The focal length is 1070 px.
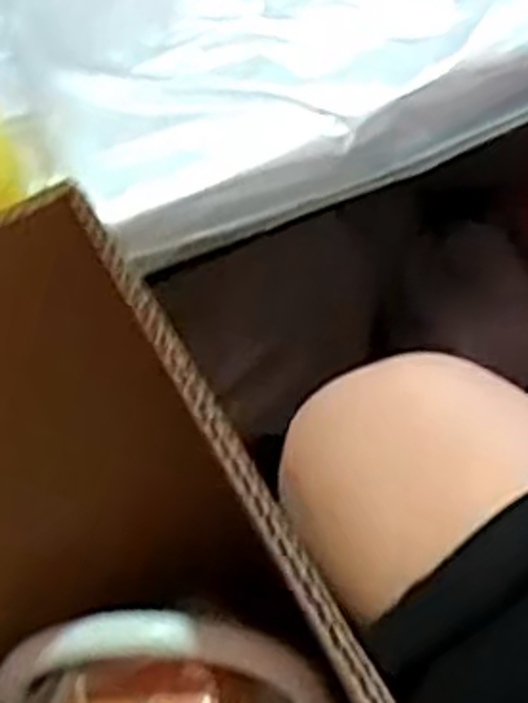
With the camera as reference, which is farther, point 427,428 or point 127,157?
point 127,157

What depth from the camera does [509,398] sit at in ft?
1.47

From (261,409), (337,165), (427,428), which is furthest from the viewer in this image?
(261,409)

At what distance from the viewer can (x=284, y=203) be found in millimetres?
515

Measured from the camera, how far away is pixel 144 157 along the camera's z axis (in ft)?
1.72

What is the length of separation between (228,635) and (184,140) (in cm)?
26.1

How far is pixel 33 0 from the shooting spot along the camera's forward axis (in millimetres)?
581

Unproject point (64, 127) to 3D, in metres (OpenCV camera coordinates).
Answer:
(-0.101, -0.113, 0.540)

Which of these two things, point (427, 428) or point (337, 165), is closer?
point (427, 428)

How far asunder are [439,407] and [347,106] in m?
0.17

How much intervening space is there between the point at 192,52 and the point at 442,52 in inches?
5.05

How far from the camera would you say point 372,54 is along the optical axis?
0.52 metres

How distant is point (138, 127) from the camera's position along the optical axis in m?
0.53

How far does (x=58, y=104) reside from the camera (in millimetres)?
544

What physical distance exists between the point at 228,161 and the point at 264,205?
0.03m

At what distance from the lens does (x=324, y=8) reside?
536 mm

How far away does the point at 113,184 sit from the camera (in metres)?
0.53

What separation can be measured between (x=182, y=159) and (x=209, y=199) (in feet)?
0.09

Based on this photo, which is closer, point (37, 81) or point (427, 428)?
point (427, 428)

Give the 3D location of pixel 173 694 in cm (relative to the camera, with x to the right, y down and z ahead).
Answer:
(-4.7, 18.3, 62.4)

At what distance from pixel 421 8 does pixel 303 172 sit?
110 millimetres

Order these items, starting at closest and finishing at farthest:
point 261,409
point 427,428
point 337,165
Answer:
point 427,428
point 337,165
point 261,409

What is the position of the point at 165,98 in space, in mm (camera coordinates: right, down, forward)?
(-50, -126, 528)
